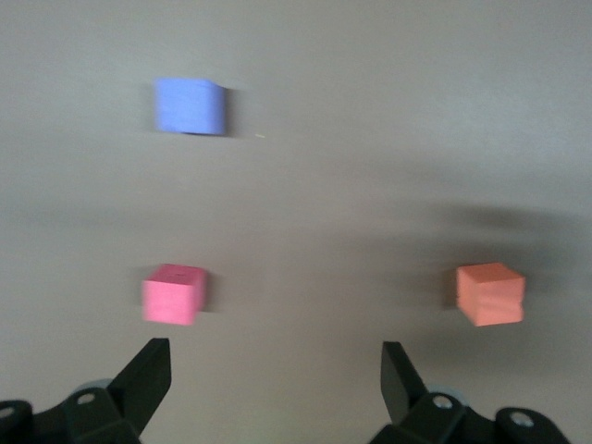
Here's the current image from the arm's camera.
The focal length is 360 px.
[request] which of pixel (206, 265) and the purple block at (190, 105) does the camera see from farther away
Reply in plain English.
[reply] Looking at pixel (206, 265) and the purple block at (190, 105), the one further back is pixel (206, 265).
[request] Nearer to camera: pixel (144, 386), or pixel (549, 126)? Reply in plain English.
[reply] In the comparison between pixel (144, 386) and pixel (549, 126), the closer to the camera is pixel (144, 386).
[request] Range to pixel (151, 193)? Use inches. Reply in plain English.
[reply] The photo places pixel (151, 193) at a depth of 19.4 inches.
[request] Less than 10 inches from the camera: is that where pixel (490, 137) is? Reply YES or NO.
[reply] NO
